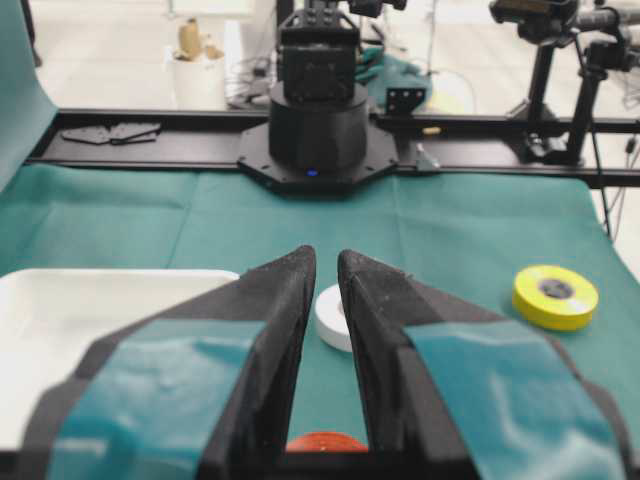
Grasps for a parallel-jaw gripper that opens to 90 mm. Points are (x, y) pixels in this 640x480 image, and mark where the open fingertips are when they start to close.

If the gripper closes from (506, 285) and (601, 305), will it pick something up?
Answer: Yes

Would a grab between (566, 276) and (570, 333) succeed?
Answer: Yes

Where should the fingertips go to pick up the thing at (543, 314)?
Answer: [[504, 287], [602, 315]]

